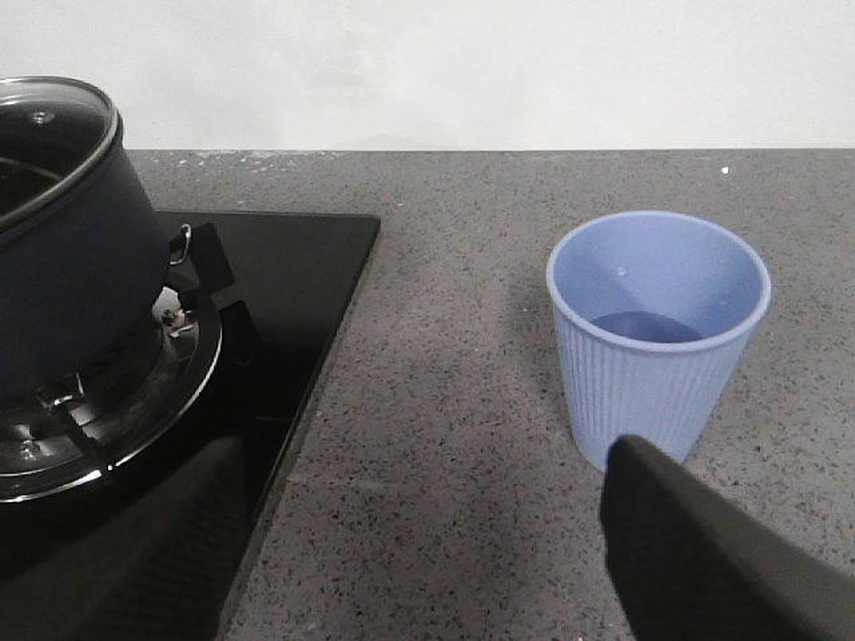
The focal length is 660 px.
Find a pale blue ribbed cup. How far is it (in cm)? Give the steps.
Pixel: (660, 294)
Opposite edges: (647, 211), (686, 455)
Size in pixels = √((686 − 647)² + (455 − 211)²) = 247 px
Actual size ≈ 11.0 cm
Depth = focal length × actual size ÷ size in pixels = 660 × 11.0 ÷ 247 = 29.4 cm
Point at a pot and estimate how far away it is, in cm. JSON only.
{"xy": [84, 247], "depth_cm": 29.0}
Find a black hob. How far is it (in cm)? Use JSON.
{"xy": [128, 554], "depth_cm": 7.6}
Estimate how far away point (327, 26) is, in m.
0.49
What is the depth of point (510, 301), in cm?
41.1
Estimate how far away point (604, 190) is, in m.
0.48
